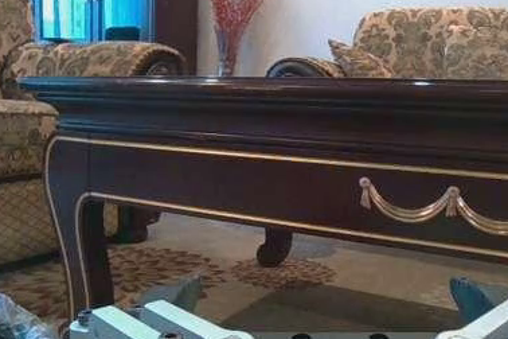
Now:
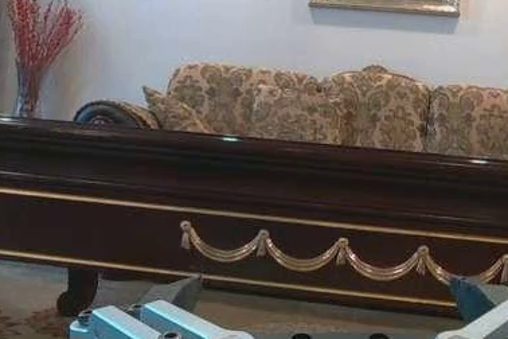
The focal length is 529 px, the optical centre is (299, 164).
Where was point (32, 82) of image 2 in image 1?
[230, 47]
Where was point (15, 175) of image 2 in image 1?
[200, 135]
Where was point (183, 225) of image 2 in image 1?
[362, 182]
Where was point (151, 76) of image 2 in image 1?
[337, 29]
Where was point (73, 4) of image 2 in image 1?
out of view
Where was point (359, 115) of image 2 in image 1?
out of view
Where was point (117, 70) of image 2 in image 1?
[305, 27]
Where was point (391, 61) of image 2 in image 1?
out of view
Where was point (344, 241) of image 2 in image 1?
out of view
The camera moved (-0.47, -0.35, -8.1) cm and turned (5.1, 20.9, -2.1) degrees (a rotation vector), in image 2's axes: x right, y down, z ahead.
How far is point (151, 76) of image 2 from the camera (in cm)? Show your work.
Match in image 1: (337, 29)
Lens distortion: small
Without the rotation = (337, 29) rotated by (-5.1, -20.9, 2.1) degrees = (145, 72)
Parallax in x = 145 − 151 = -6 px, too small to triangulate
Estimated depth ≈ 294.9 cm
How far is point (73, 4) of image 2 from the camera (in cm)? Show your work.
Match in image 1: out of view, so can't triangulate
Estimated depth ≈ 300.7 cm
